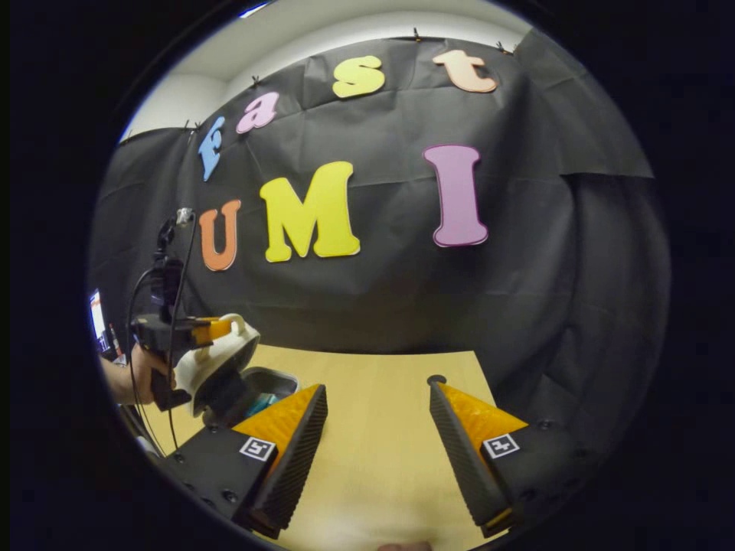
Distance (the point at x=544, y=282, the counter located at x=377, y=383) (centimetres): 62.6
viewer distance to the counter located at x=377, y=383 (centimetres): 61.8
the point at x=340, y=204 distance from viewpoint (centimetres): 71.7
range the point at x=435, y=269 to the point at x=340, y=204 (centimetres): 36.7
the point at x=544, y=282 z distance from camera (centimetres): 61.4
